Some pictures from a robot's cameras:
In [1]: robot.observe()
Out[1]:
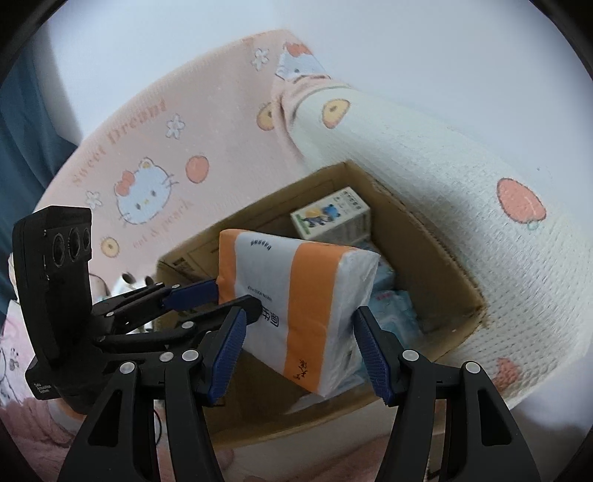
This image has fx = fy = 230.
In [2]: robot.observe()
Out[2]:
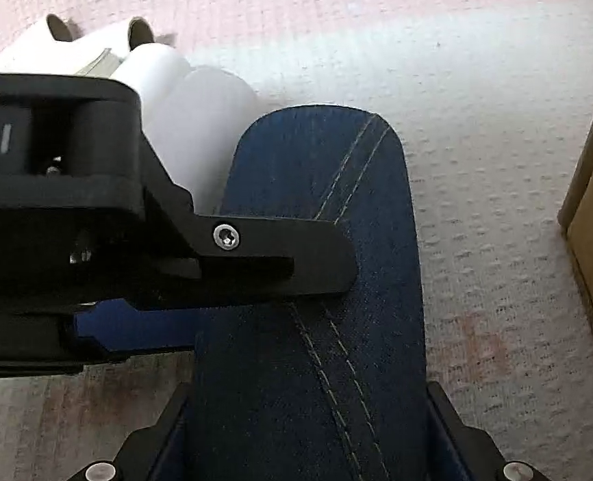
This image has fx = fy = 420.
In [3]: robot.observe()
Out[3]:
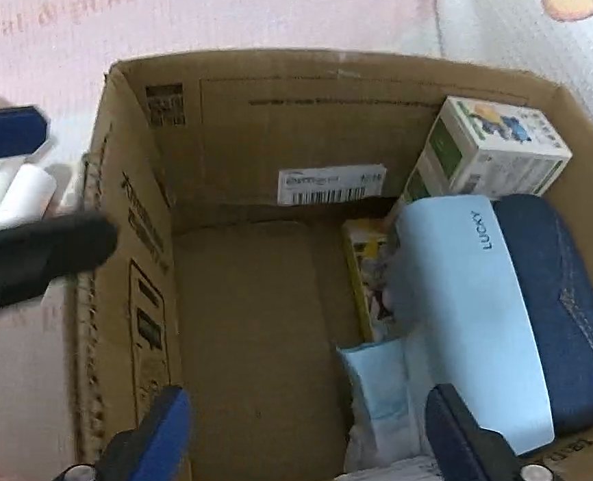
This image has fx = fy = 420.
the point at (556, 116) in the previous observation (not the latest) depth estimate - 5.9 inches
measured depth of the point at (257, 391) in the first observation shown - 10.8 inches
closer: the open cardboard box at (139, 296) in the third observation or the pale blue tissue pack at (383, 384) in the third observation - the open cardboard box
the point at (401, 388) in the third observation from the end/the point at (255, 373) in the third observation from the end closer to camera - the point at (401, 388) in the third observation from the end
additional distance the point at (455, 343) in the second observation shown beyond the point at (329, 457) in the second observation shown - 1.4 inches
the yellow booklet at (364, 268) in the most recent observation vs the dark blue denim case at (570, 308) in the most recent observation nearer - the dark blue denim case
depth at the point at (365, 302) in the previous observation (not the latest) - 3.8 inches
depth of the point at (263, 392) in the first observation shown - 10.7 inches
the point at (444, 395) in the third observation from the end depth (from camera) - 2.3 inches
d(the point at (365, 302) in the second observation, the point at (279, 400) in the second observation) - 1.2 inches
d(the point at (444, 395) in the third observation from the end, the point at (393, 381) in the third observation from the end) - 1.0 inches
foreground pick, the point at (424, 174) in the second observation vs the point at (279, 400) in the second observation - the point at (279, 400) in the second observation
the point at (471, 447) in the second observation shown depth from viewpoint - 2.9 inches
